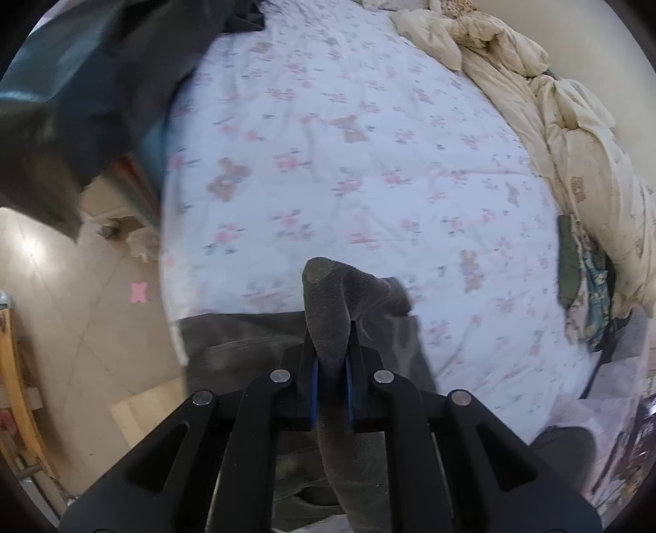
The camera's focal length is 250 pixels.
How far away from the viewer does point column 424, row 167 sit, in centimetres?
41.4
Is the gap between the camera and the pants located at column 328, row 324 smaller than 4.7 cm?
No
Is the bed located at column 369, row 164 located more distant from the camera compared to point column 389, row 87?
No
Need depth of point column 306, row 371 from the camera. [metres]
0.083
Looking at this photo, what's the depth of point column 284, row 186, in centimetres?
34.2
